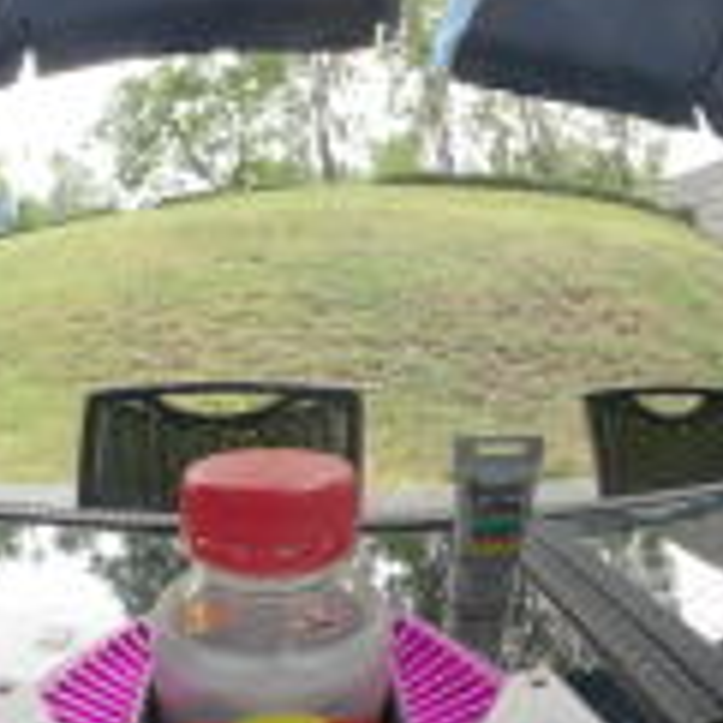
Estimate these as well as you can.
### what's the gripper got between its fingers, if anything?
It has a clear plastic bottle with a red cap between its fingers.

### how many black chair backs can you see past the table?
Two chair backs

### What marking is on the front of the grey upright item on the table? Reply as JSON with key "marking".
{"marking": "multicoloured stripes"}

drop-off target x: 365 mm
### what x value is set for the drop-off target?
The drop-off target x is 365 mm.

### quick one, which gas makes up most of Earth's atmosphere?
Nitrogen makes up most of Earth's atmosphere.

### If you measured from the camera, would the grassy slope at pixel column 307, row 301 or the point at column 236, row 20 be closer?
the point at column 236, row 20

### Along the camera's optical axis, how much farther is the point at column 415, row 307 than the point at column 379, row 433?
roughly 1.02 meters

### Can you see whether the point at column 68, row 164 or the point at column 654, row 104 is farther from the camera?
the point at column 68, row 164

